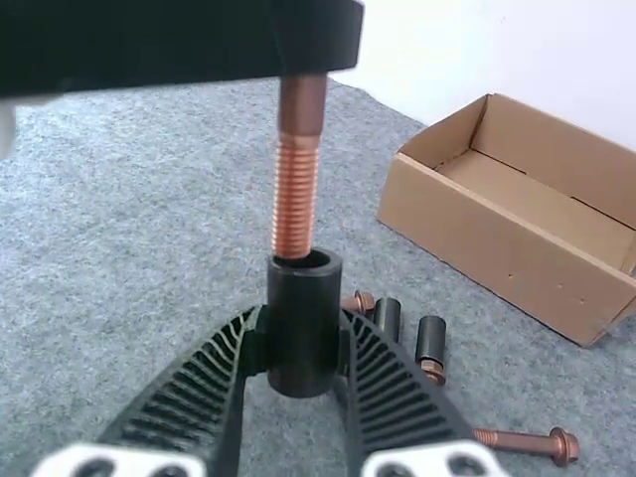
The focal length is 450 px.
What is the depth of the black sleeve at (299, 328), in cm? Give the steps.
True size: about 4.1 cm
Endpoints: (295, 398), (305, 255)
Apparent size = sqrt((305 - 295)^2 + (398 - 255)^2) = 143 px
Depth = focal length * true size / apparent size = 450 * 4.1 / 143 = 12.9 cm
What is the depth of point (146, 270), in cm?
31.5
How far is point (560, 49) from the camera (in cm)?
42.8
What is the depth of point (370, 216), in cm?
39.3
